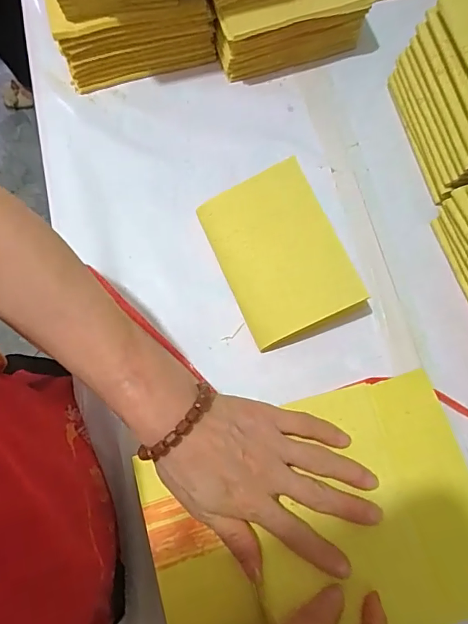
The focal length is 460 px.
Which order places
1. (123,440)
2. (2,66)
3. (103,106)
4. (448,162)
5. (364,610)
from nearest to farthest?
(364,610) < (123,440) < (448,162) < (103,106) < (2,66)

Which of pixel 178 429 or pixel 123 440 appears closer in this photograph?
pixel 178 429

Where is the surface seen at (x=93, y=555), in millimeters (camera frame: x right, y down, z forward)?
(-82, 141, 270)

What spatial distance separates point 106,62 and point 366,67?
0.301m

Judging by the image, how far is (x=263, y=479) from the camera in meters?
0.298

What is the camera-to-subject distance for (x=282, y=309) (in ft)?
1.455

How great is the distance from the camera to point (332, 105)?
531 mm

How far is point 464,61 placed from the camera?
429mm

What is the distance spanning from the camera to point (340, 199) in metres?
0.500

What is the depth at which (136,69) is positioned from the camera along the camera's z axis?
20.84 inches

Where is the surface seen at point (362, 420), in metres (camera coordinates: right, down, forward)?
(0.094, 0.079, 0.338)

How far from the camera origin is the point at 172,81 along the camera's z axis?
1.805 feet

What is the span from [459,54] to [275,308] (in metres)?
0.292

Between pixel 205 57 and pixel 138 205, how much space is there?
0.663 ft

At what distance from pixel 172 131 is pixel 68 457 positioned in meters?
0.372

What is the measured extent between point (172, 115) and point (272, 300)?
252 mm

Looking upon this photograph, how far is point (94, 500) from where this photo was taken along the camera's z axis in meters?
0.302

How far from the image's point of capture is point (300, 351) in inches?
17.64

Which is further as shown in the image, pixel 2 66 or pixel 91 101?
pixel 2 66

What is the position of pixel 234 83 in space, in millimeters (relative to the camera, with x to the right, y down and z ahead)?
(0, -267, 542)

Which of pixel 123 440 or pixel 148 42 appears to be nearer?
pixel 123 440

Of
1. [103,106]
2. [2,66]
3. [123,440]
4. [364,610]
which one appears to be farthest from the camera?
[2,66]

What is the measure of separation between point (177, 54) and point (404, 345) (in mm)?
407
